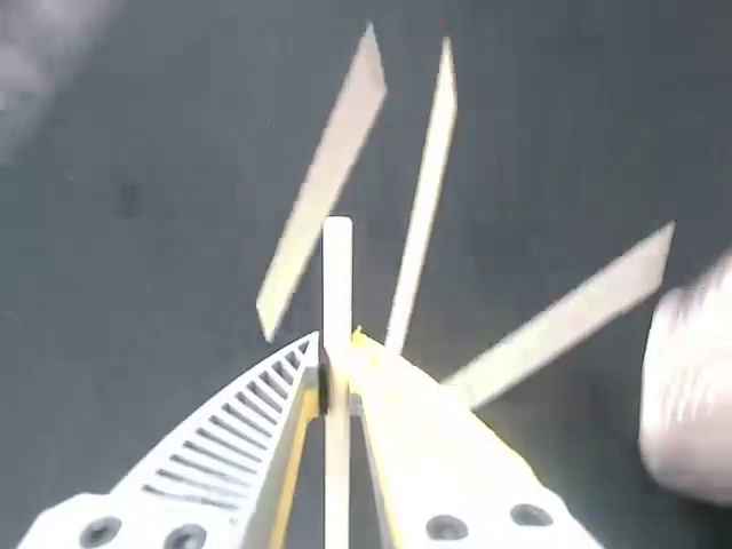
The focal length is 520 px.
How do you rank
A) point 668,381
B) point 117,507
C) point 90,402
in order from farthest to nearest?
point 90,402, point 668,381, point 117,507

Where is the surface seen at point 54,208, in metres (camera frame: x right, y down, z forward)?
(-0.223, -0.044, 0.388)

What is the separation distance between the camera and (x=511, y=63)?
1.208 feet

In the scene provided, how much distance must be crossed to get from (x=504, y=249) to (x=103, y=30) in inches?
15.24

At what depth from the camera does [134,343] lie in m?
0.335

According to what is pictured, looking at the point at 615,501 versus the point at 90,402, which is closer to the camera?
the point at 615,501

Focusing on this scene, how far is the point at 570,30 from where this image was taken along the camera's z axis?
36.8cm

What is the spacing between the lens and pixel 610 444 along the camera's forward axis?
26.9 centimetres

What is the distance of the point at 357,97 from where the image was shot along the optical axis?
1.254 ft

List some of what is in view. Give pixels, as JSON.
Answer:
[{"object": "held chopstick", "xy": [336, 275]}]

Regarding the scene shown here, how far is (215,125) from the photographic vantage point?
394mm

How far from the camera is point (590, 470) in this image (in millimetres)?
266

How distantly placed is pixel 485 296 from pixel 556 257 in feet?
0.160

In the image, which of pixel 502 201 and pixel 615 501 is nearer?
pixel 615 501

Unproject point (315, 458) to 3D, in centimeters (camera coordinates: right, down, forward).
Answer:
(-2.2, 10.6, 29.0)

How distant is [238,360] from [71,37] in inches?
13.34

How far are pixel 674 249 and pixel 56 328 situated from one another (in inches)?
15.34

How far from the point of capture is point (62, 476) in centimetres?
30.7
